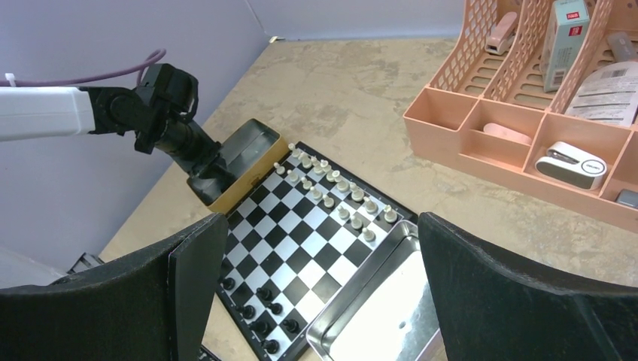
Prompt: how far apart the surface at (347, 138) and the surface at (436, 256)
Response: Approximately 49.2 centimeters

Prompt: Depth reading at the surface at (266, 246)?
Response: Approximately 51.5 centimeters

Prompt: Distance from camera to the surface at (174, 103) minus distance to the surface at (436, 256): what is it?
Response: Approximately 34.9 centimeters

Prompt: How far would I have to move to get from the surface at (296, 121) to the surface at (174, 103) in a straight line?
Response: Approximately 26.7 centimeters

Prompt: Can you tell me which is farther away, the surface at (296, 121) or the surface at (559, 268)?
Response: The surface at (296, 121)

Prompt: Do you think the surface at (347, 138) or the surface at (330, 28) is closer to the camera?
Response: The surface at (347, 138)

